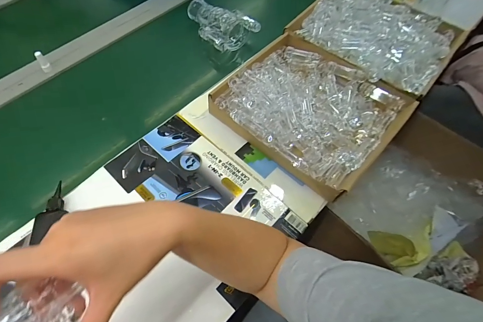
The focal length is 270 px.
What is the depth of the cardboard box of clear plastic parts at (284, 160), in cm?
54.1
